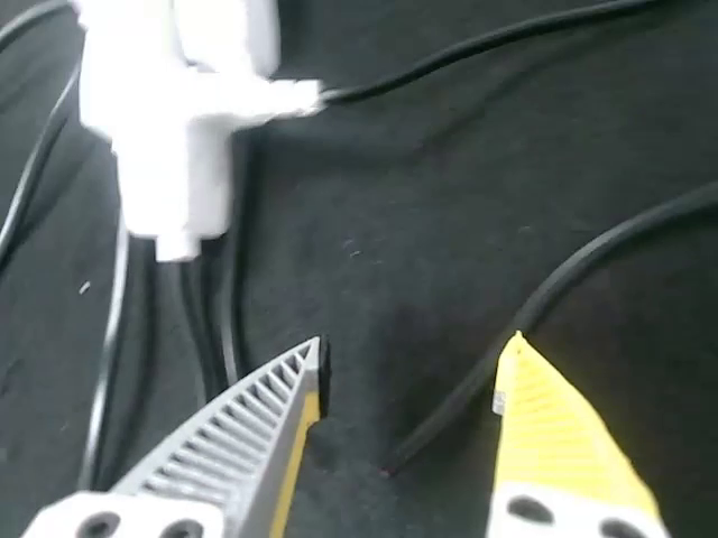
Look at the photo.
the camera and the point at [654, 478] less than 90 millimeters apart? nope
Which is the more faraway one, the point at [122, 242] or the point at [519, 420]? I think the point at [122, 242].
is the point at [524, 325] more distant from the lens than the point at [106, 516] yep
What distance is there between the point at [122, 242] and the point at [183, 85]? Approximately 56 millimeters.
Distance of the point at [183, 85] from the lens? Close to 144 millimeters.
